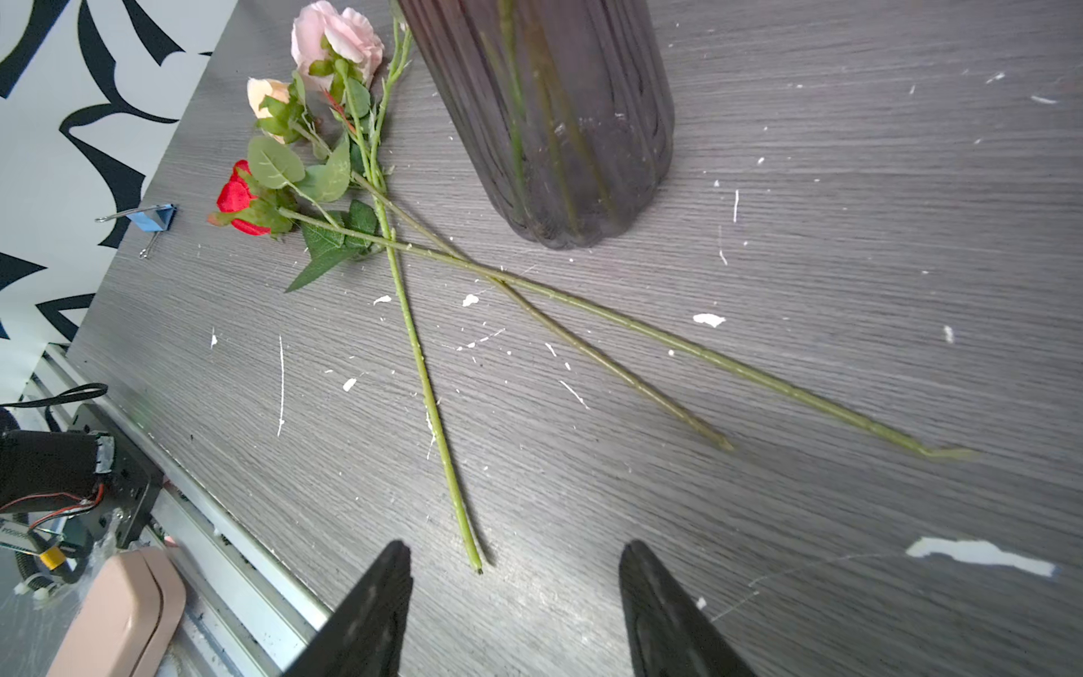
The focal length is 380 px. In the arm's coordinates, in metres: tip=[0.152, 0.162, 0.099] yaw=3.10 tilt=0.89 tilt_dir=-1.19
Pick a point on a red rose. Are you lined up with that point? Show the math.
Red rose: at (234, 198)
Where the gripper would land, going straight down: (608, 519)
Offset right in the image ≈ -0.279 m
Offset up in the image ≈ 0.226 m
Image right, in the arm's axes = (cos(yaw), sin(yaw)) = (cos(3.10), sin(3.10)) = (-0.999, 0.042)
Image up, in the arm's axes = (-sin(yaw), cos(yaw)) = (-0.042, -0.999)
Move = offset right × image right + offset up × image up = -0.279 × (-0.999, 0.042) + 0.226 × (-0.042, -0.999) = (0.269, -0.237) m
Goal = tip + move = (0.152, 0.162) + (0.269, -0.237) = (0.421, -0.075) m
Length of the move = √(0.269² + (-0.237)²) = 0.359 m
Lined up (within 0.02 m)? 0.359 ≥ 0.02, so no
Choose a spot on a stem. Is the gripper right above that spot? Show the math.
Stem: at (663, 337)
Where the gripper would land, going straight down: (608, 519)
Offset right in the image ≈ 0.034 m
Offset up in the image ≈ 0.076 m
Image right, in the arm's axes = (cos(yaw), sin(yaw)) = (cos(3.10), sin(3.10)) = (-0.999, 0.042)
Image up, in the arm's axes = (-sin(yaw), cos(yaw)) = (-0.042, -0.999)
Move = offset right × image right + offset up × image up = 0.034 × (-0.999, 0.042) + 0.076 × (-0.042, -0.999) = (-0.037, -0.074) m
Goal = tip + move = (0.152, 0.162) + (-0.037, -0.074) = (0.115, 0.088) m
Length of the move = √((-0.037)² + (-0.074)²) = 0.083 m
Lined up (within 0.02 m)? 0.083 ≥ 0.02, so no
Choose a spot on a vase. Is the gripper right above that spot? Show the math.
Vase: at (547, 71)
Where the gripper would land, going straight down: (608, 519)
Offset right in the image ≈ 0.012 m (as if seen from straight overhead; perspective puts the point's pixel left of the landing spot)
Offset up in the image ≈ 0.152 m
Image right, in the arm's axes = (cos(yaw), sin(yaw)) = (cos(3.10), sin(3.10)) = (-0.999, 0.042)
Image up, in the arm's axes = (-sin(yaw), cos(yaw)) = (-0.042, -0.999)
Move = offset right × image right + offset up × image up = 0.012 × (-0.999, 0.042) + 0.152 × (-0.042, -0.999) = (-0.018, -0.151) m
Goal = tip + move = (0.152, 0.162) + (-0.018, -0.151) = (0.134, 0.011) m
Length of the move = √((-0.018)² + (-0.151)²) = 0.152 m
Lined up (within 0.02 m)? 0.152 ≥ 0.02, so no
